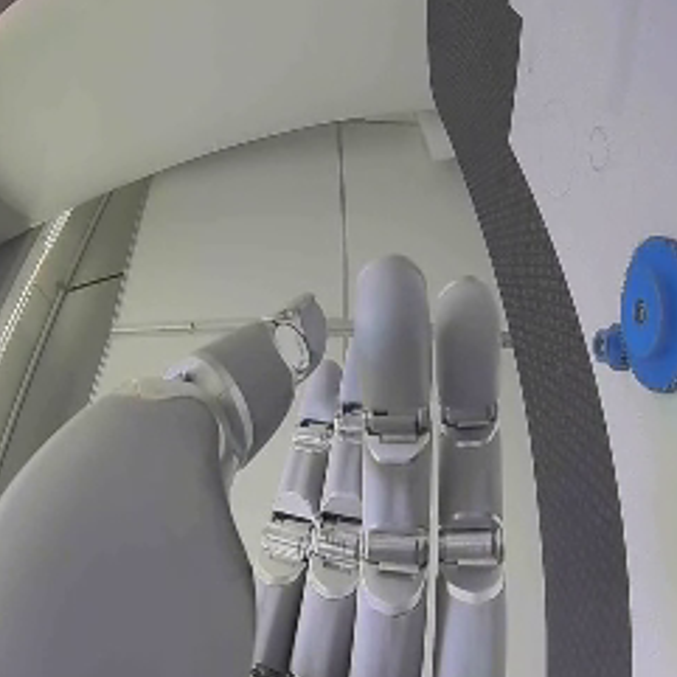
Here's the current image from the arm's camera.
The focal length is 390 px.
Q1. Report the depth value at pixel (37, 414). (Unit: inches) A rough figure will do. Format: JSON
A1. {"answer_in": 48}

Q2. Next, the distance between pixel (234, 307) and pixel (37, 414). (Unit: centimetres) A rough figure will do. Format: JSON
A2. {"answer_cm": 94}

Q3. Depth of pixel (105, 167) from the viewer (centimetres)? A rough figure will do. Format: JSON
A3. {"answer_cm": 122}

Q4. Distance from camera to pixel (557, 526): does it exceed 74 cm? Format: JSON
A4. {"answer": false}

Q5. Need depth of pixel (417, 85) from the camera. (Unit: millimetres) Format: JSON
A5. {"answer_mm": 1223}

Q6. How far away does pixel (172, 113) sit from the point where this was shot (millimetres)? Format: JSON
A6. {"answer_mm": 1164}

